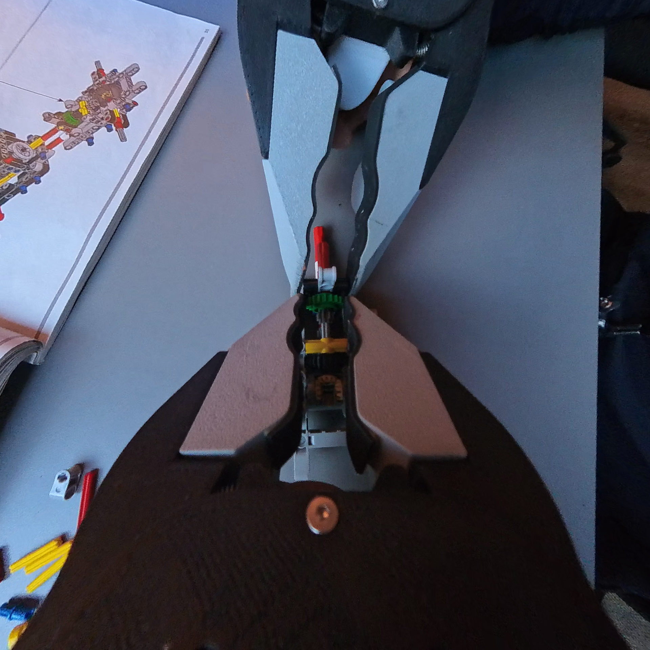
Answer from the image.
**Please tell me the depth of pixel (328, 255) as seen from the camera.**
18.3 cm

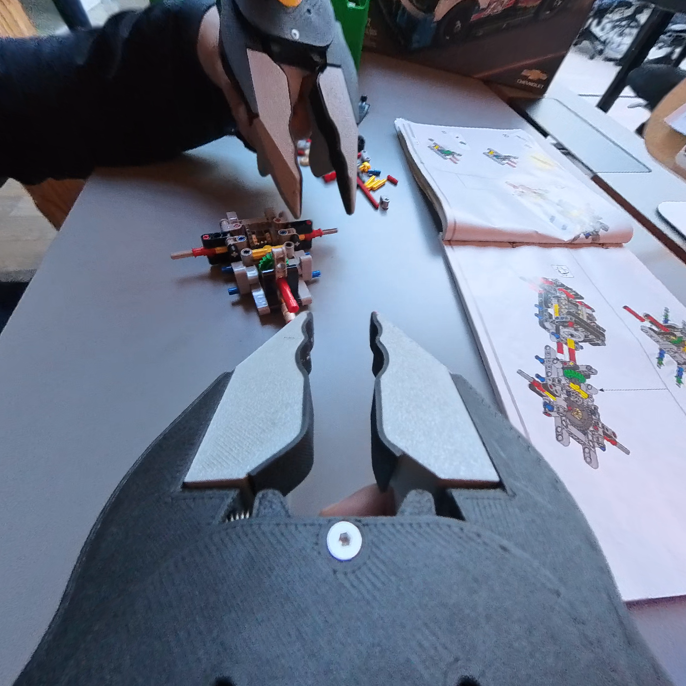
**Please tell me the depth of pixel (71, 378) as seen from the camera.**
17.6 cm

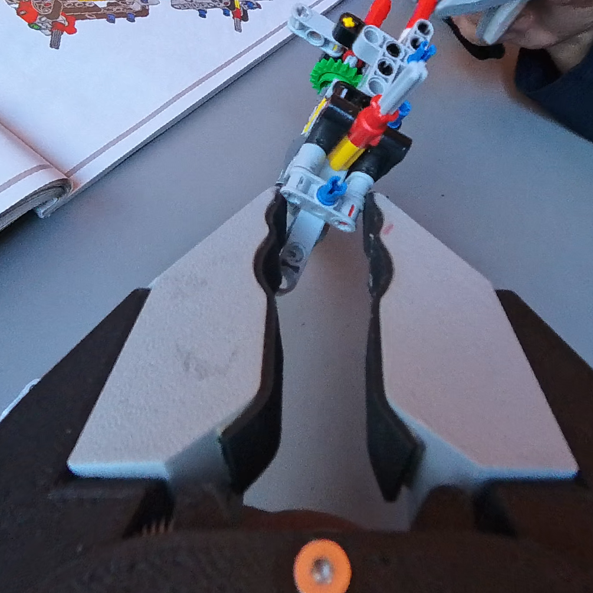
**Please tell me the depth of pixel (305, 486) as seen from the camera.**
18.7 cm

